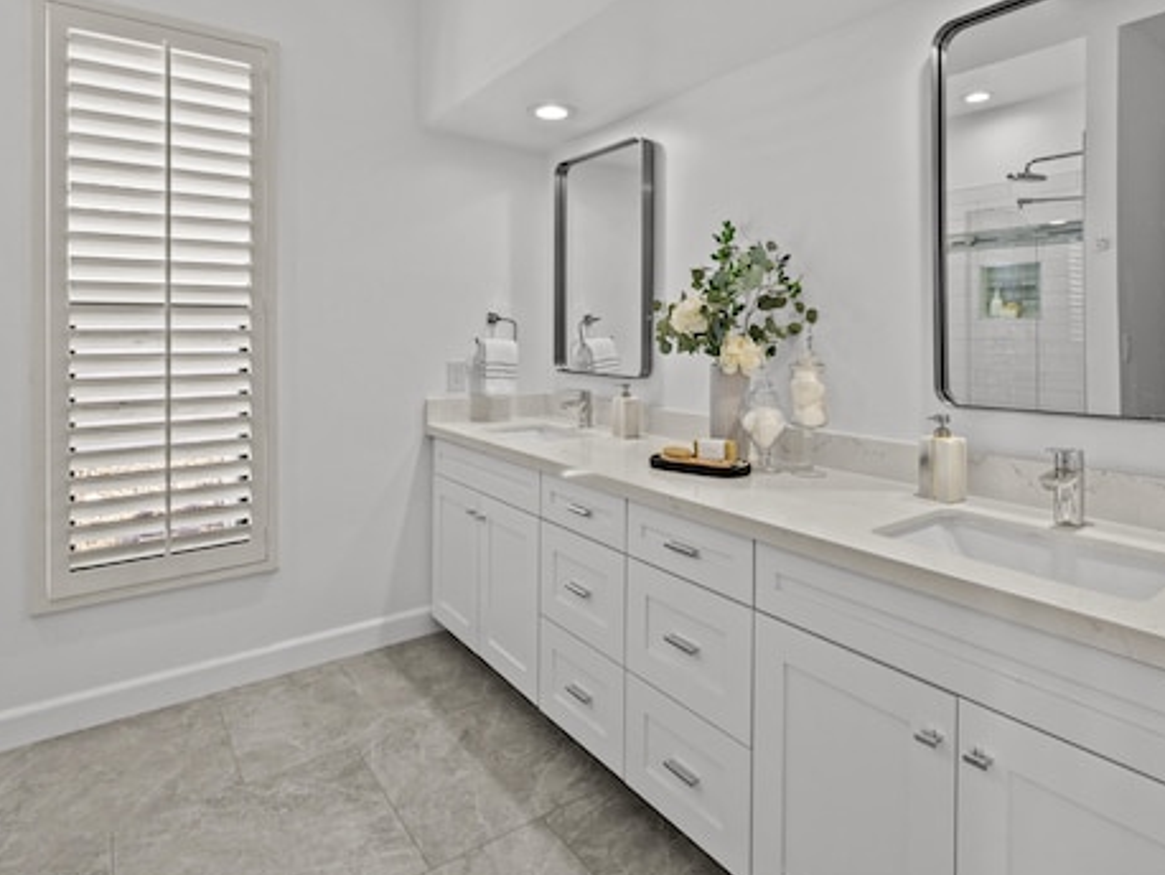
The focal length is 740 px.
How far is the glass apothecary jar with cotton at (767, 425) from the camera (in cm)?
203.1
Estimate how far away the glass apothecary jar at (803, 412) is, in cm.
203.7
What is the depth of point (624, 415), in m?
2.62
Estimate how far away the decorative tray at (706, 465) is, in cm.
195.4
